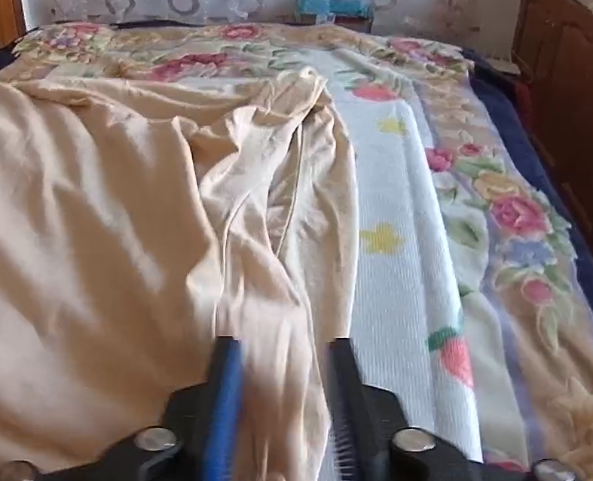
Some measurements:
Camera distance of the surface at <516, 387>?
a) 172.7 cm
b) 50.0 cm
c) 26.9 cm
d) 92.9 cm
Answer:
b
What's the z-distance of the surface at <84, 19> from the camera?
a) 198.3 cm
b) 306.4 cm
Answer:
a
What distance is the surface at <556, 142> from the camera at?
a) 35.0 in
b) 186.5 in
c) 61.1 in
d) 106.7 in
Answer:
c
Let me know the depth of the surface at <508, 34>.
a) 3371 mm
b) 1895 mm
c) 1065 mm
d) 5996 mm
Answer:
b
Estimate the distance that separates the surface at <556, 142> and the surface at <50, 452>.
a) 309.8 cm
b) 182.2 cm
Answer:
b
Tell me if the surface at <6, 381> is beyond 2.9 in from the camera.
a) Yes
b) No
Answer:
a
